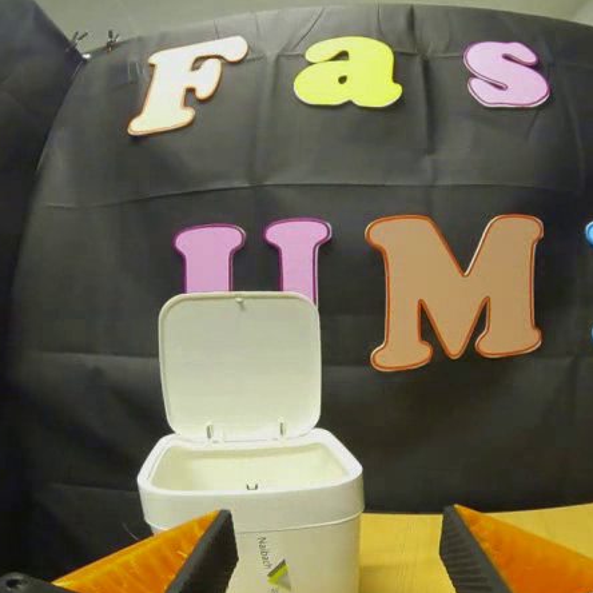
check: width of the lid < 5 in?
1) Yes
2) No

2) No

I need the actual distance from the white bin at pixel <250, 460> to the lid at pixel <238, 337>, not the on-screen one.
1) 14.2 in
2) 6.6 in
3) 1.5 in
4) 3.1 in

2) 6.6 in

